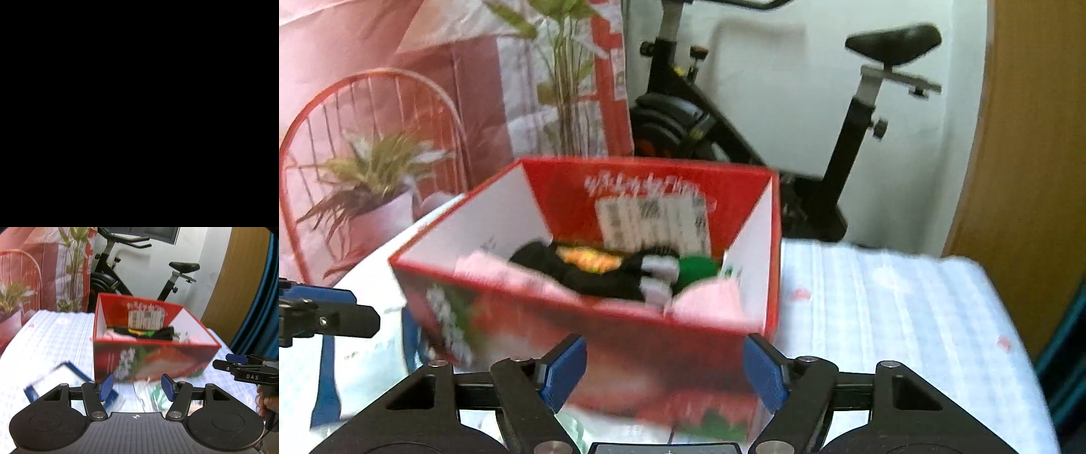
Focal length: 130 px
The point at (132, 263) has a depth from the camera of 1100 millimeters.
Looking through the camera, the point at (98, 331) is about 239 millimeters away.
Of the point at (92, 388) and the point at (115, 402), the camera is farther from the point at (115, 402).
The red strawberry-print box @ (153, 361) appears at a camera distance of 262 millimeters.
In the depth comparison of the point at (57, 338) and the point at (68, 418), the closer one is the point at (68, 418).
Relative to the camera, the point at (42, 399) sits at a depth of 63 millimeters.
